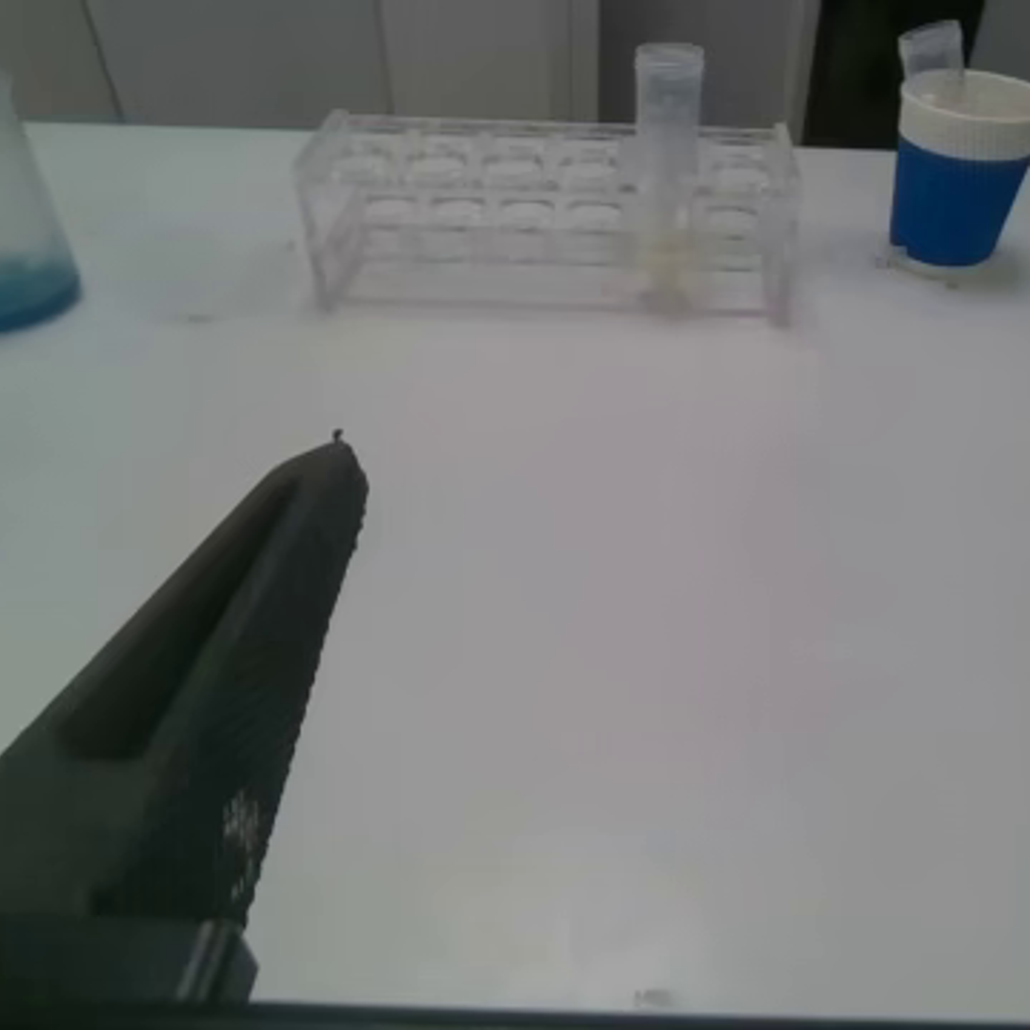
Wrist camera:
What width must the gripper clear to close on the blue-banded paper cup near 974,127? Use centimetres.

Roughly 6.5 centimetres

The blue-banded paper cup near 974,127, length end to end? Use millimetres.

Roughly 102 millimetres

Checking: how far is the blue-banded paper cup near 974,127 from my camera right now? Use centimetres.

Roughly 45.3 centimetres

